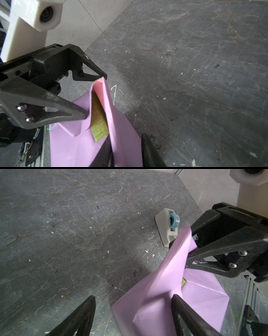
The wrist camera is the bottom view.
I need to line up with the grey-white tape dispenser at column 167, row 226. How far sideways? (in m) Right 0.110 m
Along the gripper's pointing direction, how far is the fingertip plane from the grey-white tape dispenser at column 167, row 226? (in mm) About 233 mm
